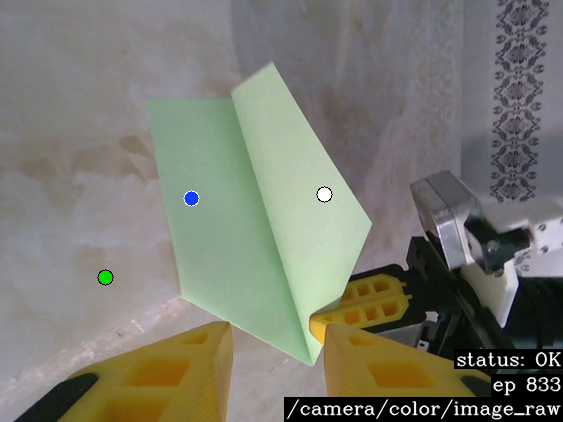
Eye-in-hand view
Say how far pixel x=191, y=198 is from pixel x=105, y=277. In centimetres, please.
5.4 centimetres
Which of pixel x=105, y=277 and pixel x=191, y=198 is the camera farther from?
pixel x=191, y=198
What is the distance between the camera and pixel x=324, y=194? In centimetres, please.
17.2 centimetres
